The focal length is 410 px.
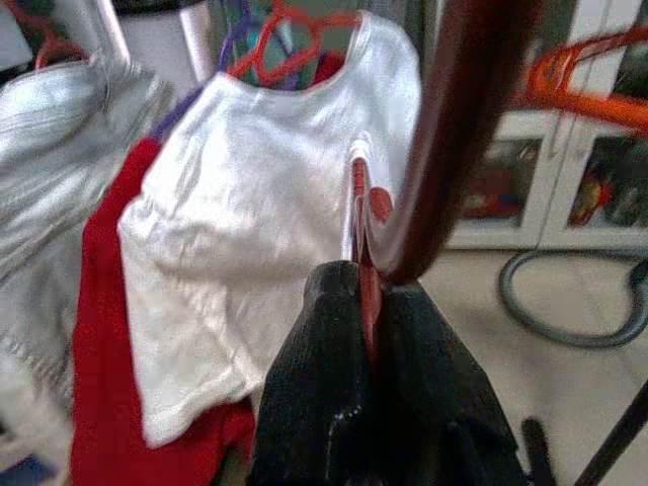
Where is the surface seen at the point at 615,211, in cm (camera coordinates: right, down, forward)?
(77.6, -8.8, 108.8)

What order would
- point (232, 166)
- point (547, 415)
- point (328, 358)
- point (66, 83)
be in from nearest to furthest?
point (328, 358)
point (232, 166)
point (66, 83)
point (547, 415)

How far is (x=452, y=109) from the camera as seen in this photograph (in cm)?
4.6

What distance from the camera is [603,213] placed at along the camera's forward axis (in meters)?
1.10

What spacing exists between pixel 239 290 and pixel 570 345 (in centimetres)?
93.0

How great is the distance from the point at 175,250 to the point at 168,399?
0.12m

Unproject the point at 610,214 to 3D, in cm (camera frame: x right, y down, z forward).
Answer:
(77.0, -8.1, 109.9)

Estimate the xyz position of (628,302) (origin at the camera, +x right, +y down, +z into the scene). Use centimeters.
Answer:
(77.6, 14.9, 104.2)

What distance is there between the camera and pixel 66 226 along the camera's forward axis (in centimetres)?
38.2

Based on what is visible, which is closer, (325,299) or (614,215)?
(325,299)

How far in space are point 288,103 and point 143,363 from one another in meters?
0.22

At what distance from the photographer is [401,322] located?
0.07m

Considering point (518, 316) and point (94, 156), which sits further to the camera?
point (518, 316)

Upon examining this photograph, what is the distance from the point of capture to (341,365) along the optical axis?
6.0 cm

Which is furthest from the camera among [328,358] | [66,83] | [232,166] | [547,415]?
[547,415]

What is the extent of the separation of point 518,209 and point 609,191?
21.7 centimetres

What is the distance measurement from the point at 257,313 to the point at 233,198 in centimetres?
9.6

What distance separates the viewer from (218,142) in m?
0.27

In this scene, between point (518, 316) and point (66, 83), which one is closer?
point (66, 83)

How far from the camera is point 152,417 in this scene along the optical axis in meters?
0.31

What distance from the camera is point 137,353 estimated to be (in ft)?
1.00

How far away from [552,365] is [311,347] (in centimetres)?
103.9

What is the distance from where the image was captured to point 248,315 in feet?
1.06
